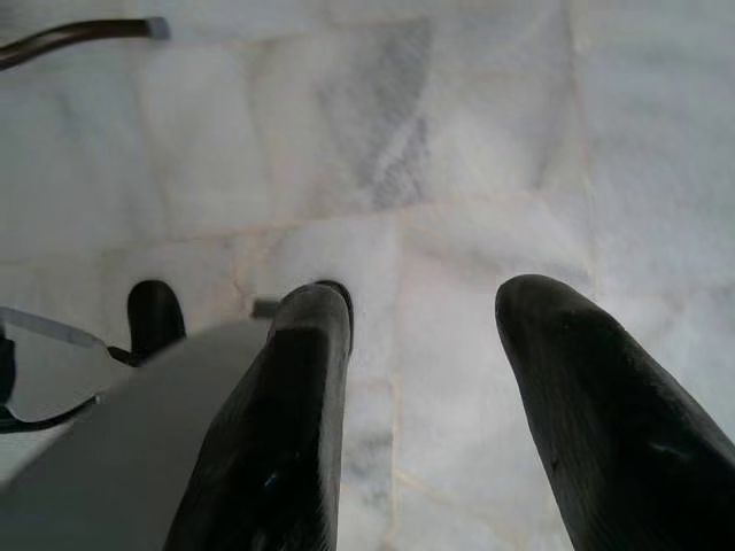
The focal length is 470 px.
Can you tell how far the marble floor located at (458, 138) is from the camera in millimetres?
roughly 616 millimetres
Quick one: depth of the spot at (122, 219) in millimetres?
roughly 640 millimetres
Need depth of the spot at (705, 175) from the camera. [millimetres]
roughly 608 millimetres
Are the camera and the spot at (287, 204) less than 830 millimetres apart? Yes or no?
yes
Camera-to-spot at (690, 222) range in millimetres?
roughly 610 millimetres
dist the marble floor located at (458, 138) to the spot at (613, 178) in millimetres?
roughly 213 millimetres
Estimate, in the real 3D scene, the distance from the spot at (383, 449) to the spot at (287, 204). [millimetres]
roughly 363 millimetres
